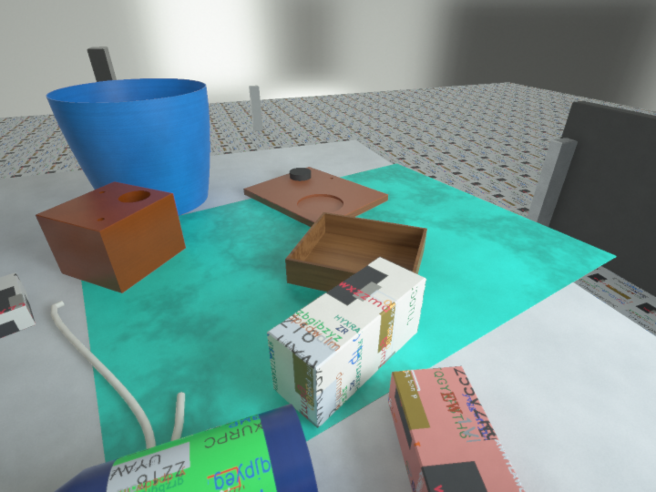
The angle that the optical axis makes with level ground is 32 degrees.
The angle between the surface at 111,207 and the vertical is 90 degrees.
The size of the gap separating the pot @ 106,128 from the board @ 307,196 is 4.0cm.
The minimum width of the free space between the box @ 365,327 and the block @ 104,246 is 15.8cm.
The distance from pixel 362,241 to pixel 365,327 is 16.7cm.
